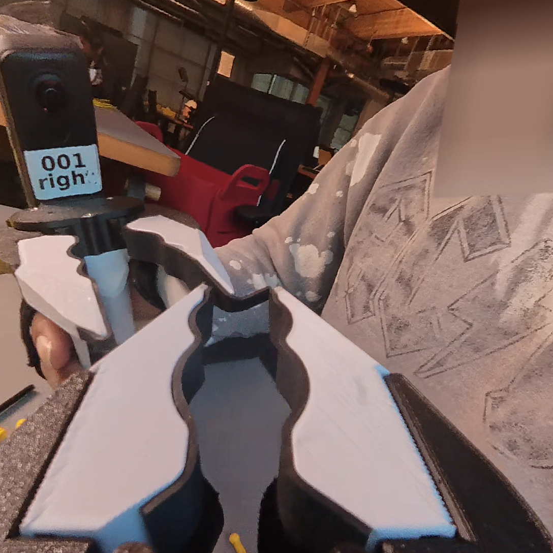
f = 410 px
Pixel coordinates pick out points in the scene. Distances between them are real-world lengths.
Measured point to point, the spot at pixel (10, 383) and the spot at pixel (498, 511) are 31 cm apart.
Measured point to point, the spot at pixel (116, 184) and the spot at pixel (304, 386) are 73 cm apart.
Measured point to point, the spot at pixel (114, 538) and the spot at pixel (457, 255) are 27 cm apart.
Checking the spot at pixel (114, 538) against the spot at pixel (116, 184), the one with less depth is the spot at pixel (114, 538).
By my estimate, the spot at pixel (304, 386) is 9 cm from the camera.
